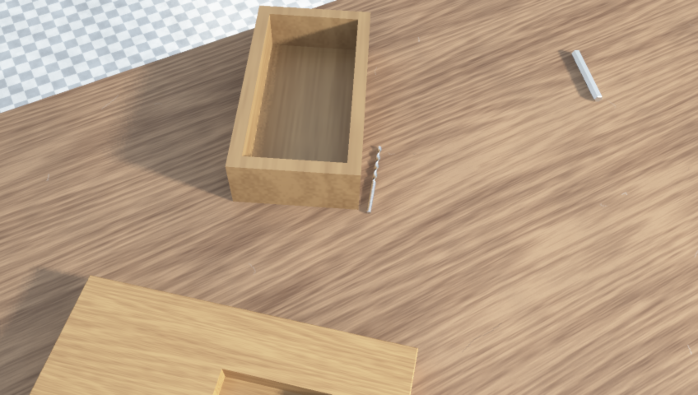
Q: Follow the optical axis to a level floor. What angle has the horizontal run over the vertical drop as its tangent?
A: around 34 degrees
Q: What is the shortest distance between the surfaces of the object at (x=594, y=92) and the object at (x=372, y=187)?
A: around 166 millimeters
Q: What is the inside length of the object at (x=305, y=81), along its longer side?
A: around 131 millimeters
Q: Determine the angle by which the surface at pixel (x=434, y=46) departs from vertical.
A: around 90 degrees
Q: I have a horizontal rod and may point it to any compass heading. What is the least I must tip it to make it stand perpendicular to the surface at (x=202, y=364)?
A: around 90 degrees
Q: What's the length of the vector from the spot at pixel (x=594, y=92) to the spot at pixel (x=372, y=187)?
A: around 189 millimeters
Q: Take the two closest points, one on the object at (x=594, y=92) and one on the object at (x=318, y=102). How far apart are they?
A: around 160 millimeters
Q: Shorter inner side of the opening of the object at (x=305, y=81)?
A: around 64 millimeters
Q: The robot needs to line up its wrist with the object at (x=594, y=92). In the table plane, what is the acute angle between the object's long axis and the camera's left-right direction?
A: around 81 degrees
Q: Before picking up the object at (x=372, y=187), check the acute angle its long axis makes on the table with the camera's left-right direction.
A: around 81 degrees
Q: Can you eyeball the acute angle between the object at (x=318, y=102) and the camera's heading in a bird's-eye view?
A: around 1 degree
